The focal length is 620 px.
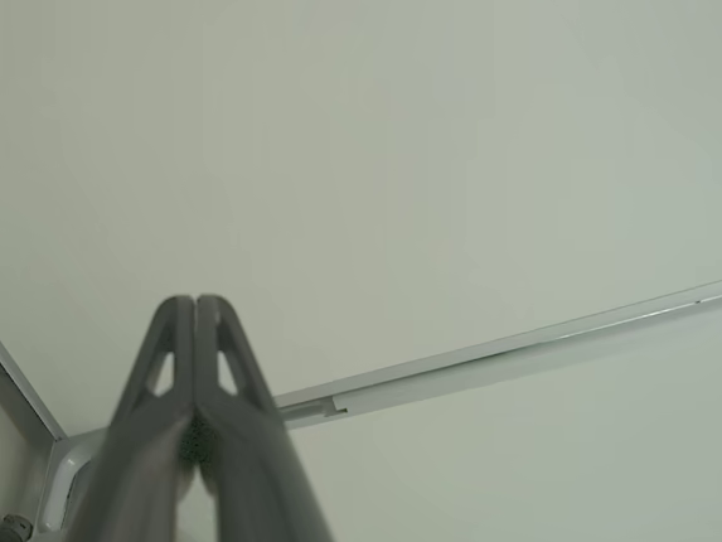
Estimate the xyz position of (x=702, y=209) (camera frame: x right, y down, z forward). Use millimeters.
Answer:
(408, -75, 861)

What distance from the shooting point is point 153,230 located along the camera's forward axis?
0.739 metres

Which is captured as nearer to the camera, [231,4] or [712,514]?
[231,4]

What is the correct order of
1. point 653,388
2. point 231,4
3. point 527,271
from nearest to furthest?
point 231,4
point 527,271
point 653,388

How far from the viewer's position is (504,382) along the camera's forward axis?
966 mm

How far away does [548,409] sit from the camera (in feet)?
3.301

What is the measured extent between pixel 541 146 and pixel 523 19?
15.0 centimetres

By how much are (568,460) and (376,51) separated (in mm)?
735

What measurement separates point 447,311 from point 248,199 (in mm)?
319

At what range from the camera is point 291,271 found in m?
0.806

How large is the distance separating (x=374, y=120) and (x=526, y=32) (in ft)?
0.575

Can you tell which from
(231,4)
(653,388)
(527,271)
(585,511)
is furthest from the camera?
(585,511)

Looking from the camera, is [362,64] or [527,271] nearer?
[362,64]

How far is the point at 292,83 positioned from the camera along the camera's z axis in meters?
0.679

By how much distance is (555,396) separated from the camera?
0.996 m

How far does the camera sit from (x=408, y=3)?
0.659 m

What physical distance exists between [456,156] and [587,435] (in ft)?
1.758

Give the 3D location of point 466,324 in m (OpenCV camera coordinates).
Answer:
(0.140, 0.073, 0.902)

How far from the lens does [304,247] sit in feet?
2.593

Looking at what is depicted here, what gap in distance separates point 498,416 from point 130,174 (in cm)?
65.5

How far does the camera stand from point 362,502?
3.513 ft

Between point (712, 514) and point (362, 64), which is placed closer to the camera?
point (362, 64)

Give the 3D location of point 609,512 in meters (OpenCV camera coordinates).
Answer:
(0.413, 0.412, 1.163)
